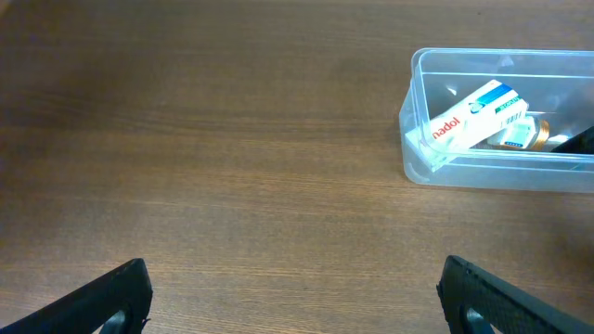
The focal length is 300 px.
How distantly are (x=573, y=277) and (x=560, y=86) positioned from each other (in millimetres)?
219

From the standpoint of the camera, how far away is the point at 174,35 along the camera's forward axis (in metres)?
0.487

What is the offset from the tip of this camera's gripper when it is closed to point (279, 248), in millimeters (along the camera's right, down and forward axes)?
(-19, 56, 240)

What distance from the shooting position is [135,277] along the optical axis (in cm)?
8.7

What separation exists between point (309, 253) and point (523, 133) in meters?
0.283

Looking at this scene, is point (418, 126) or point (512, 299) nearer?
point (512, 299)

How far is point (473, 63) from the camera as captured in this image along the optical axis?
336 millimetres

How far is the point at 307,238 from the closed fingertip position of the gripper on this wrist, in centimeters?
24.8

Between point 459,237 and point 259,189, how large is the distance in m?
0.236

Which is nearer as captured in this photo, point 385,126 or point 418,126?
point 418,126

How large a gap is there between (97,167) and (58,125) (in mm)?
100

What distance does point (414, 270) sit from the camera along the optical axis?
32.2 cm

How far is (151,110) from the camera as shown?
0.422 m

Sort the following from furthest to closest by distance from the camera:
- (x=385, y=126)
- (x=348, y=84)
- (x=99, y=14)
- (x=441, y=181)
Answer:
(x=99, y=14), (x=348, y=84), (x=385, y=126), (x=441, y=181)

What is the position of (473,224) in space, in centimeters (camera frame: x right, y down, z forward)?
(20.2, 6.5, 34.3)

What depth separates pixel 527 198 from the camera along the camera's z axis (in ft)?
1.162

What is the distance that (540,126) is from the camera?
0.345 m

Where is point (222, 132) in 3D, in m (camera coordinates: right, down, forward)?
(-0.101, -0.048, 0.404)

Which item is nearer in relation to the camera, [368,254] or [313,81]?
[368,254]

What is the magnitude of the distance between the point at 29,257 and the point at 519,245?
548mm

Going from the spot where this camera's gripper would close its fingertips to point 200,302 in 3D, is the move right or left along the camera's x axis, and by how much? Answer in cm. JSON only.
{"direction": "left", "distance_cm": 10.0}

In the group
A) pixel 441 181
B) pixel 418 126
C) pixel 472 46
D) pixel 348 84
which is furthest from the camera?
pixel 472 46

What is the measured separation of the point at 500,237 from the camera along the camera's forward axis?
0.335m

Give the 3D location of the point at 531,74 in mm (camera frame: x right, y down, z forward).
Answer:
(271, -108, 345)

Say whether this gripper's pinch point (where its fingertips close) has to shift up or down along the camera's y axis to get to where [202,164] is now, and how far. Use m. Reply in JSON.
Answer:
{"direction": "up", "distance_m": 0.038}

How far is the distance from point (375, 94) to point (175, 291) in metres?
0.353

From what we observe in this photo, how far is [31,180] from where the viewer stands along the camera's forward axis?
378 mm
